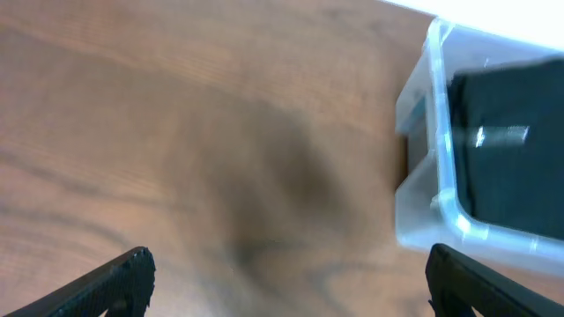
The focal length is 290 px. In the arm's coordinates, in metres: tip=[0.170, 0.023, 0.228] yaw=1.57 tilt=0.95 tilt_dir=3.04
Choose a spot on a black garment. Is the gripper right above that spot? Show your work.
Black garment: at (509, 176)
Going straight down, the gripper lands at: (251, 294)
Error right in the picture ≈ 0.223 m
Error up in the picture ≈ 0.095 m
Picture right, in the arm's axes = (cos(yaw), sin(yaw)) = (cos(1.57), sin(1.57)) = (0.001, 1.000)
Picture up, in the arm's axes = (-sin(yaw), cos(yaw)) = (-1.000, 0.001)
Move = error right · picture right + error up · picture up = 0.223 · (0.001, 1.000) + 0.095 · (-1.000, 0.001) = (-0.095, 0.223) m
Goal = tip + move = (0.170, 0.023) + (-0.095, 0.223) = (0.075, 0.246) m
Distance to move = √((-0.095)² + 0.223²) = 0.242 m
Lined up (within 0.02 m)? 0.242 ≥ 0.02, so no
